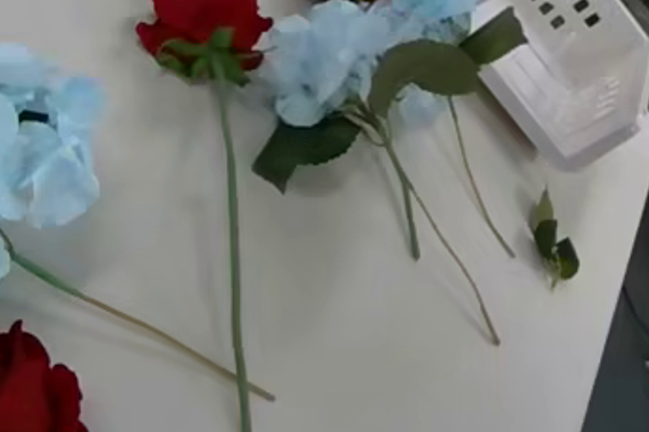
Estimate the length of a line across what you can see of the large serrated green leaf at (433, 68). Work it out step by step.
Actual size ≈ 7.0 cm
Opposite edges: (372, 86), (471, 58)
Size in the image = √((471 − 372)² + (86 − 58)²) = 103 px
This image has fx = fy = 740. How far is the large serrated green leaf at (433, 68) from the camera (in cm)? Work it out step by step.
Distance from the camera = focal length × actual size ÷ size in the image = 740 × 7.0 ÷ 103 = 50.3 cm
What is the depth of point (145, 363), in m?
0.40
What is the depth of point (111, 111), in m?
0.46
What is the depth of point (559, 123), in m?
0.89
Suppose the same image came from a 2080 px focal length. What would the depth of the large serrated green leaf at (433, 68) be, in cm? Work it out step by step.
Distance from the camera = focal length × actual size ÷ size in the image = 2080 × 7.0 ÷ 103 = 141.4 cm
